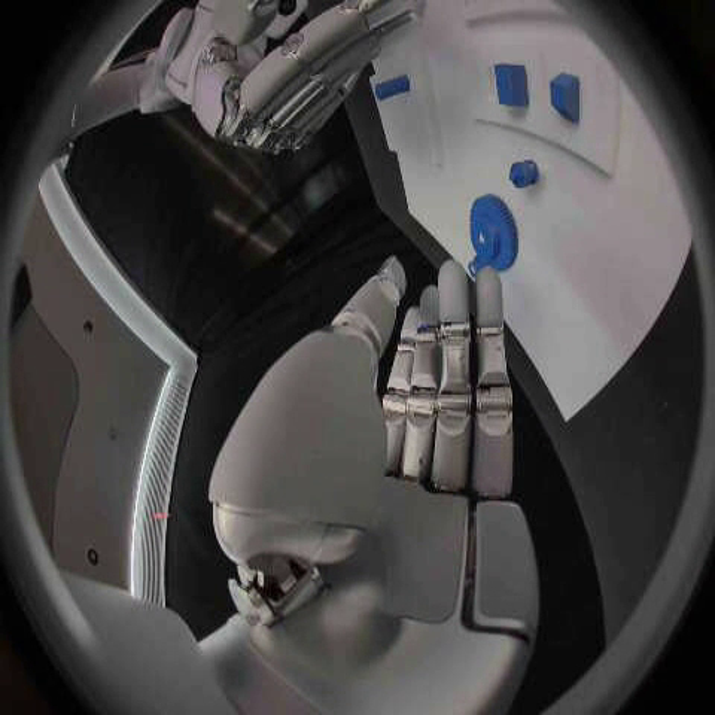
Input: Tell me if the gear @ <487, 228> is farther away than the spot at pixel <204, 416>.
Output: no
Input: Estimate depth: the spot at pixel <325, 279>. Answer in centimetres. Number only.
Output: 113.7
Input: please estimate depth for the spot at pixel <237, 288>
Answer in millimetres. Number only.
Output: 1171
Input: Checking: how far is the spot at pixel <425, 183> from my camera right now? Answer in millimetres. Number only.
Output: 253
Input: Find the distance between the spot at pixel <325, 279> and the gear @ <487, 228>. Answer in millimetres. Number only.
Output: 1078
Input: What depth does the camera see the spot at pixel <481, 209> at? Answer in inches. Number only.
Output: 5.9
